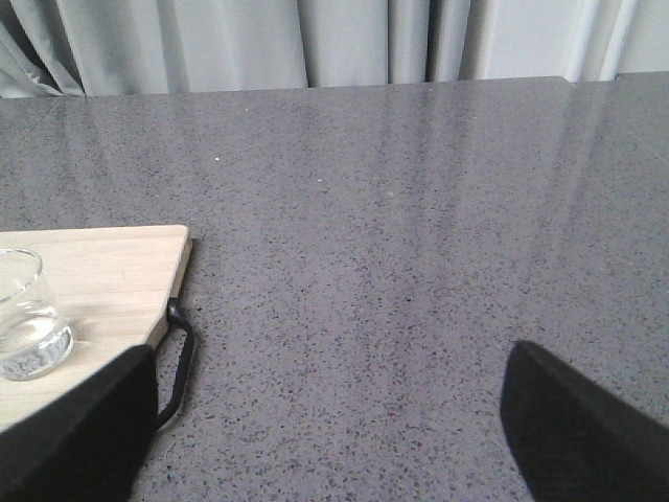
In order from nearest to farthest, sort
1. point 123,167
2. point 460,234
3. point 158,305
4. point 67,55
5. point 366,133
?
point 158,305, point 460,234, point 123,167, point 366,133, point 67,55

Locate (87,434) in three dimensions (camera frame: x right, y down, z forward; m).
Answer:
(-0.041, 0.032, 0.085)

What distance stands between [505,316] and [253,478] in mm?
193

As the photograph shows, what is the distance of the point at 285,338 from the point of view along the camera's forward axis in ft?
1.11

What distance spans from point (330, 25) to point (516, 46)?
0.819ft

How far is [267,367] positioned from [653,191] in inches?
15.23

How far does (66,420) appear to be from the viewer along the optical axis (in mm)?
83

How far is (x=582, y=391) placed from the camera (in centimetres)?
8.9

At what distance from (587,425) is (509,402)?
32 millimetres

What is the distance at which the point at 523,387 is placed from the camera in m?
0.10

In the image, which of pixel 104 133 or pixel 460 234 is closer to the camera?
pixel 460 234

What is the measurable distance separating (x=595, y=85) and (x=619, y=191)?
270 millimetres

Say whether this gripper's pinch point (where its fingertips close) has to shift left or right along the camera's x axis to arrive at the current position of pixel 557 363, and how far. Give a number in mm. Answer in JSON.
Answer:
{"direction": "right", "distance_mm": 42}

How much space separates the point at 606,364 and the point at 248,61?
54.8 centimetres

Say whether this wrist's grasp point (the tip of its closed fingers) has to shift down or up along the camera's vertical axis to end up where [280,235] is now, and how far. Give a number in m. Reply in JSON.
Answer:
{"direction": "up", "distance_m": 0.035}

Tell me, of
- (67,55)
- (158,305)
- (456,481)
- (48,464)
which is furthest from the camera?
(67,55)

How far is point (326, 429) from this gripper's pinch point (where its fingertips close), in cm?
18.3

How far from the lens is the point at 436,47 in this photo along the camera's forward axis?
0.69 m

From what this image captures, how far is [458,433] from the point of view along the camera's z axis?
28.2 cm

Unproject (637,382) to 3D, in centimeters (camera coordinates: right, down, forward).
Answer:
(17.7, 8.5, 30.7)

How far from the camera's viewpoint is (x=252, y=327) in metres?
0.35

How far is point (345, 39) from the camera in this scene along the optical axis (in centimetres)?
67.0

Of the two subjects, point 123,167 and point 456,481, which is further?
point 123,167

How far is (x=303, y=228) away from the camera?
0.44m

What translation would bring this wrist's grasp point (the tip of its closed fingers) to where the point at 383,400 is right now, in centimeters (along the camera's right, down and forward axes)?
(2.5, 6.2, 18.2)

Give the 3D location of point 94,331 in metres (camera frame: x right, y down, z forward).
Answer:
(-0.153, 0.057, 0.323)

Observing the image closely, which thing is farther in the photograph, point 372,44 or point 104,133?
point 372,44
